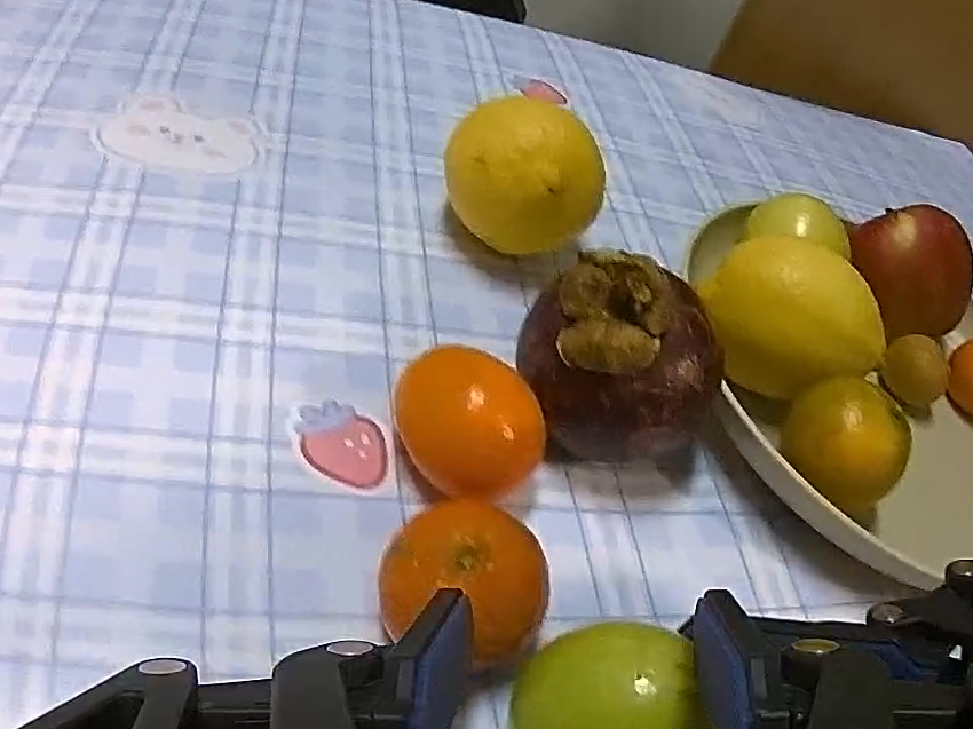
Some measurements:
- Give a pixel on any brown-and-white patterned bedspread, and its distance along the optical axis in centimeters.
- I can't see the brown-and-white patterned bedspread here.
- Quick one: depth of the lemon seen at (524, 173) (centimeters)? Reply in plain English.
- That's 26.6 centimeters.
